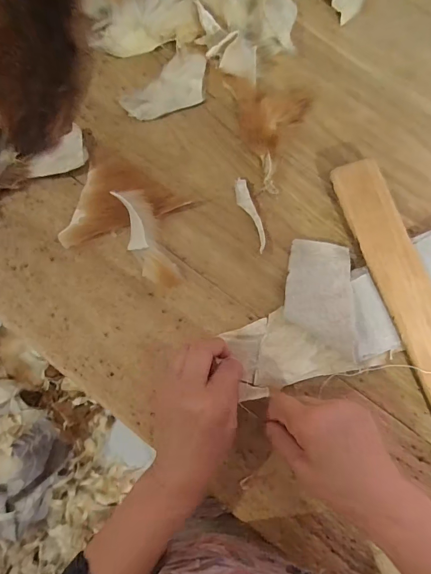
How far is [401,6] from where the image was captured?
0.429 meters

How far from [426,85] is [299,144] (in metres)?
0.179

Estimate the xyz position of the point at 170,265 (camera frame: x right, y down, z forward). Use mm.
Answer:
(-46, -21, 361)

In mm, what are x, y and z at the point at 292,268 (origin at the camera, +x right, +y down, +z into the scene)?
(79, -18, 359)

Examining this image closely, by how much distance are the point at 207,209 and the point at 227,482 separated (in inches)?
10.92

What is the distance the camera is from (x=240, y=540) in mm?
311

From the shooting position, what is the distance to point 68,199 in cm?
37.3

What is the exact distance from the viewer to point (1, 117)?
1.159 ft

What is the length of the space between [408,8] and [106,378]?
0.551 metres

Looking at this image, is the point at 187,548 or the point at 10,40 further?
the point at 10,40

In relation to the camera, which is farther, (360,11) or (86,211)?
(360,11)

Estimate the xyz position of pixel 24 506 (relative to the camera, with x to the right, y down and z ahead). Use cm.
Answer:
(-51.8, 59.6, 93.9)

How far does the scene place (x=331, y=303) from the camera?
1.120ft

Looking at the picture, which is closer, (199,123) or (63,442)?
(199,123)

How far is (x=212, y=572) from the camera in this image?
242 millimetres

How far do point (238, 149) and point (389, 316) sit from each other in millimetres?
240

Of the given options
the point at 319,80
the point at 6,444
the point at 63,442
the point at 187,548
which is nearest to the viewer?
the point at 187,548

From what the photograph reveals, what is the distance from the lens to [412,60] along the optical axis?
0.422 meters

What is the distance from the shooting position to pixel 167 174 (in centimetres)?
38.5

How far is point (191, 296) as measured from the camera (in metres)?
0.362

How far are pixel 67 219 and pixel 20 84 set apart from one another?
0.131m

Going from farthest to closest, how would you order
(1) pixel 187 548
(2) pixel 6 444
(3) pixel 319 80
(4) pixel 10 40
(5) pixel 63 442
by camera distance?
(5) pixel 63 442 → (2) pixel 6 444 → (3) pixel 319 80 → (4) pixel 10 40 → (1) pixel 187 548

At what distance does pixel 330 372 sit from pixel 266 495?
13.4cm
